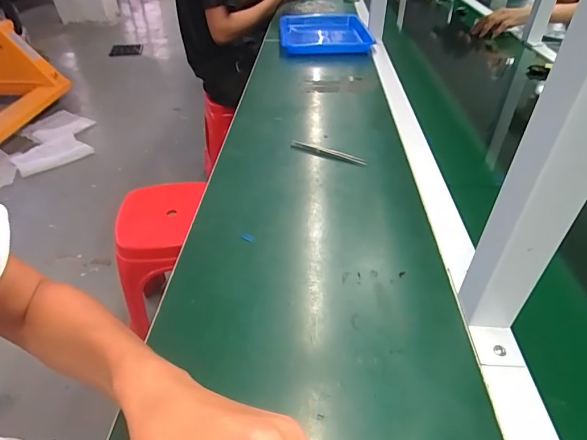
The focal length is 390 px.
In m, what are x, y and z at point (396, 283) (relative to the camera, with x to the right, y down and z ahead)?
(0.109, 0.068, 0.408)

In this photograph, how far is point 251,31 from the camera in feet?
4.746

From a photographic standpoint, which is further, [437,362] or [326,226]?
[326,226]

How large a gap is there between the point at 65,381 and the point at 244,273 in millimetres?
970

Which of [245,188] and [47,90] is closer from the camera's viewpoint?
[245,188]

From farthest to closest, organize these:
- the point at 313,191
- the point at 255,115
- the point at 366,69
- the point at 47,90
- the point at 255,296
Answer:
the point at 47,90 → the point at 366,69 → the point at 255,115 → the point at 313,191 → the point at 255,296

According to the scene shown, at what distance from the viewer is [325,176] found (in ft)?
1.872

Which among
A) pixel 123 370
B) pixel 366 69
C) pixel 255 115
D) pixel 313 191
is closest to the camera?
pixel 123 370

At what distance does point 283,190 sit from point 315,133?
171mm

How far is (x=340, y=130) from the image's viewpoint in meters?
0.689

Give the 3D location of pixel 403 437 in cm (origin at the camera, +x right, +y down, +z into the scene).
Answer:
(8.2, 16.2, 28.0)

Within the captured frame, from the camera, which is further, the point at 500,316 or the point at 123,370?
the point at 500,316

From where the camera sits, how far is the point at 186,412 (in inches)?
8.07

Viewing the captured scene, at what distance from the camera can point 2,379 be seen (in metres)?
1.031

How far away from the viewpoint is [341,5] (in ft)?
4.882

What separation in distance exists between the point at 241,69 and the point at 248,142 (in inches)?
34.84

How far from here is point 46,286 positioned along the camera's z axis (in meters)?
0.355

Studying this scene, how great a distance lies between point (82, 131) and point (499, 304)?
7.574 feet

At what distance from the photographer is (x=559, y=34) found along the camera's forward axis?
4.075 ft

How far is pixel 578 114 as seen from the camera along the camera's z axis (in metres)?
0.230

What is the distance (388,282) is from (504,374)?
13.5cm

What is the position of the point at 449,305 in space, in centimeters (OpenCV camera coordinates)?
(15.5, 8.6, 38.1)

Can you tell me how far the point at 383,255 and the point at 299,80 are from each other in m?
0.559
